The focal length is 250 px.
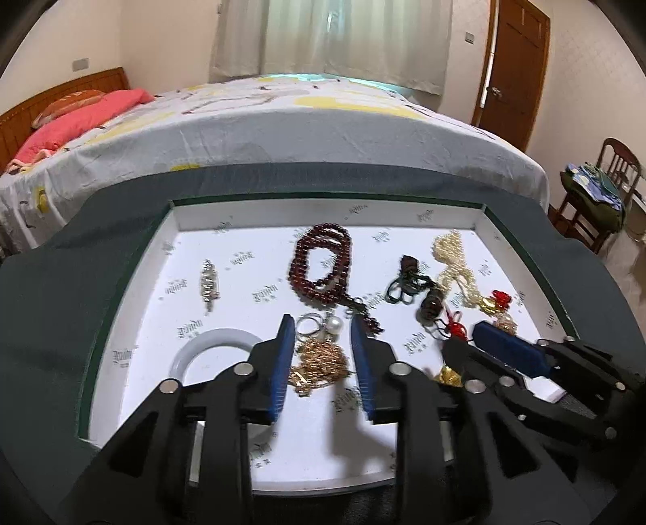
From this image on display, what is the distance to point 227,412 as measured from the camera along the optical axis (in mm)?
58

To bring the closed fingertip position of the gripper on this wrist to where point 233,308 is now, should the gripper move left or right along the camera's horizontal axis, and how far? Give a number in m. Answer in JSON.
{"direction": "left", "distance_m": 0.061}

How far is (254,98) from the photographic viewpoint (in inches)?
19.98

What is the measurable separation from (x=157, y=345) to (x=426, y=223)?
0.261 m

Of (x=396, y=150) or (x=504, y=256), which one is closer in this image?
(x=504, y=256)

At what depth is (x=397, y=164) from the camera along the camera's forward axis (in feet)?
1.321

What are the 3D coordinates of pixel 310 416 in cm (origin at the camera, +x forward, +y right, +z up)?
(11.4, -0.7, -8.3)

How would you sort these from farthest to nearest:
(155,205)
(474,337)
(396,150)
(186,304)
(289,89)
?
(289,89), (396,150), (155,205), (186,304), (474,337)

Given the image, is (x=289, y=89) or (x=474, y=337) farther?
(x=289, y=89)

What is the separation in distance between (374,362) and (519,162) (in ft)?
1.947

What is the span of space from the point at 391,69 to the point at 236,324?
6.011ft

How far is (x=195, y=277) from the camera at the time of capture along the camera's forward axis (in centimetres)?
17.7

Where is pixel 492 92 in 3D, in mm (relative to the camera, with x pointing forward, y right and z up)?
(1336, 1399, 1389)

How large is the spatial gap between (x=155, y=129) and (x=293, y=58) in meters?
1.397

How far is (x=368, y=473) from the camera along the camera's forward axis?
0.297ft

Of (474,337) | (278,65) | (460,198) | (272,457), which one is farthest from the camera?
(278,65)

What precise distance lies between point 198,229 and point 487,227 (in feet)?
0.985

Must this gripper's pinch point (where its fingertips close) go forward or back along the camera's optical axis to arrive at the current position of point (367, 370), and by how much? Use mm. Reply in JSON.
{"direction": "back", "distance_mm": 51}

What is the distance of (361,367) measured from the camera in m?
0.089

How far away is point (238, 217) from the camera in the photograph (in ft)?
0.708

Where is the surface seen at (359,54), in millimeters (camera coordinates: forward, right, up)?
(1214, 244, 1362)

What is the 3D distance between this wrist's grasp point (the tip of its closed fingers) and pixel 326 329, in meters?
0.026

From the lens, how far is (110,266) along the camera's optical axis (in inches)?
7.03

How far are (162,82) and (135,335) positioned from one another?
2086mm

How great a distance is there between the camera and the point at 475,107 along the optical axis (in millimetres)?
1497

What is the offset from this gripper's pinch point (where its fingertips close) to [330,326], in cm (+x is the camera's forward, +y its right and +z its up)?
(2.6, 0.5, -0.7)

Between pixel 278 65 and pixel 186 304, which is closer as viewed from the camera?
pixel 186 304
